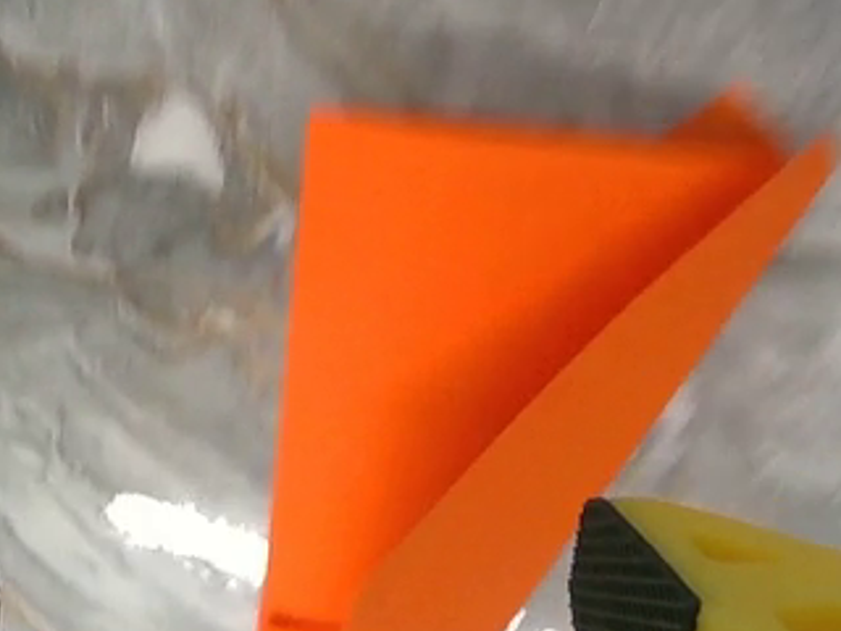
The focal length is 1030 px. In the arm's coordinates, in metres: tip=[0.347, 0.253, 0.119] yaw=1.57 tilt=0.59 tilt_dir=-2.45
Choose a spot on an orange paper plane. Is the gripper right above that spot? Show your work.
Orange paper plane: pixel (511, 295)
Going straight down, the gripper lands at: (484, 368)
Gap right in the picture ~ 0.004 m
Gap up in the picture ~ 0.013 m
Picture right, in the arm's axes = (cos(yaw), sin(yaw)) = (cos(1.57), sin(1.57)) = (0.001, 1.000)
Picture up, in the arm's axes = (-sin(yaw), cos(yaw)) = (-1.000, 0.001)
Move = gap right * picture right + gap up * picture up = 0.004 * (0.001, 1.000) + 0.013 * (-1.000, 0.001) = (-0.013, 0.004) m
New position = tip + move = (0.347, 0.253) + (-0.013, 0.004) = (0.334, 0.257) m
Distance to move = sqrt((-0.013)**2 + 0.004**2) = 0.014 m
Lined up (within 0.02 m)? 0.014 < 0.02, so yes
